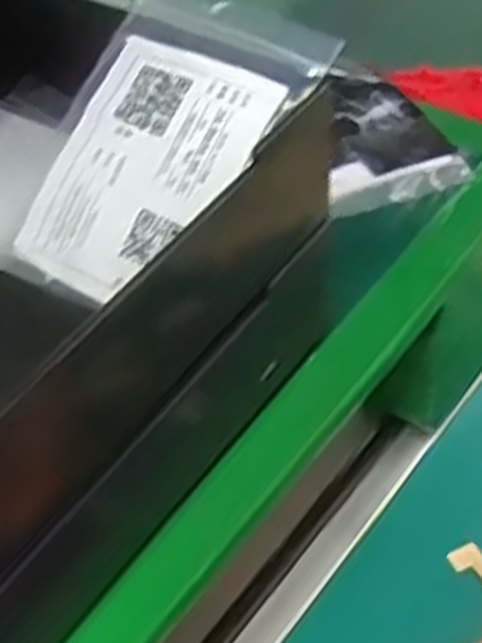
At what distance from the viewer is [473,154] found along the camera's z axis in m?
0.44

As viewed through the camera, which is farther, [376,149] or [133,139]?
[376,149]

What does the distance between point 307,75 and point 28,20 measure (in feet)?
0.43

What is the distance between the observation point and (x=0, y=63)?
386mm

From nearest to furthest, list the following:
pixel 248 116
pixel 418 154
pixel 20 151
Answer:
pixel 248 116, pixel 20 151, pixel 418 154

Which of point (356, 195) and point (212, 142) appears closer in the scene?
point (212, 142)

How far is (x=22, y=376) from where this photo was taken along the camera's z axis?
1.023 feet

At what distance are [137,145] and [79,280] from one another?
0.146 feet

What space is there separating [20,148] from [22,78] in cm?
4.4

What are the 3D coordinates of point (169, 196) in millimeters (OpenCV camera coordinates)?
(-21, -37, 304)

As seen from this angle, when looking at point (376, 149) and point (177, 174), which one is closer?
point (177, 174)

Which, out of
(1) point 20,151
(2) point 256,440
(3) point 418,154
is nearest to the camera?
(1) point 20,151

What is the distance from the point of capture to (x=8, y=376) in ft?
1.02

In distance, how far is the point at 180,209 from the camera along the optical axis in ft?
0.99

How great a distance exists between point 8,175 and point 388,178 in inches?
6.32

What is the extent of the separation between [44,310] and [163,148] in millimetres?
61

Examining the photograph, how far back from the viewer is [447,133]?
17.80 inches

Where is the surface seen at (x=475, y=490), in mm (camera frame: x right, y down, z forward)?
(102, 73, 459)

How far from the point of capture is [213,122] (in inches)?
11.99

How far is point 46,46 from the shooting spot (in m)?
0.38

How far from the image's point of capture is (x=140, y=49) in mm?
323

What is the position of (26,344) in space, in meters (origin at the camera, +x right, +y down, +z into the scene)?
(-0.066, 0.007, 0.313)

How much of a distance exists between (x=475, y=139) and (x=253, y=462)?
0.557 ft
